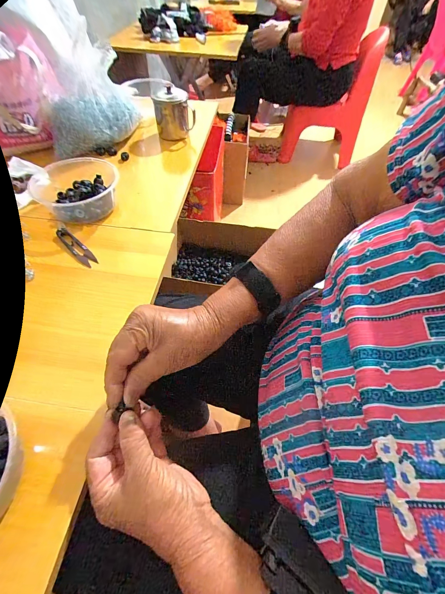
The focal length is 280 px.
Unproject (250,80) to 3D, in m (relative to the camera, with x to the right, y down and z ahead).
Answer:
(0.209, -1.634, 2.084)

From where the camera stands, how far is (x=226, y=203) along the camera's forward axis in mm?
1358

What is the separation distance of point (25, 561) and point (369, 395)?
30.8cm

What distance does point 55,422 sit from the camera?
296 millimetres

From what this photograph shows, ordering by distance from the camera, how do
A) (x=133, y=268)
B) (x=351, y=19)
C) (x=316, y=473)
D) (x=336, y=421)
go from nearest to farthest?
(x=336, y=421), (x=316, y=473), (x=133, y=268), (x=351, y=19)

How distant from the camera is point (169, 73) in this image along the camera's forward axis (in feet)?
4.614

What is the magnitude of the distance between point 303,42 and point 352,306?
4.760 feet

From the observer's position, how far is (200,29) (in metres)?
1.241

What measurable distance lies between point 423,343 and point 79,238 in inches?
18.78

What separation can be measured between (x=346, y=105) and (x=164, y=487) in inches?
71.67

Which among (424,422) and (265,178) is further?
(265,178)

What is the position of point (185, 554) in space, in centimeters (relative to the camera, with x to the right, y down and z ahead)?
(-2.8, 19.6, 21.0)

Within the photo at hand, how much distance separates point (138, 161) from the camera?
64.7cm

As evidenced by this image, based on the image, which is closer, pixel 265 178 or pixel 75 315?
pixel 75 315

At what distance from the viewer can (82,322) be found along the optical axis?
36.9 cm

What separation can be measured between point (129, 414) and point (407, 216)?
10.80 inches

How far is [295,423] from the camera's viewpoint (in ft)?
0.758

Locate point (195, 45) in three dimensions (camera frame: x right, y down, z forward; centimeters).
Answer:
(-11.8, -109.8, 120.6)

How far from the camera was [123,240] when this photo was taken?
1.512ft

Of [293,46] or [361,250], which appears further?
[293,46]

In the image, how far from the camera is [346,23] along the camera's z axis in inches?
44.29

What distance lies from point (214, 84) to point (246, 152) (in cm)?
123.3

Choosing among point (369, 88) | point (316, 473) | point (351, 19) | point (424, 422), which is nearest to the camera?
point (424, 422)
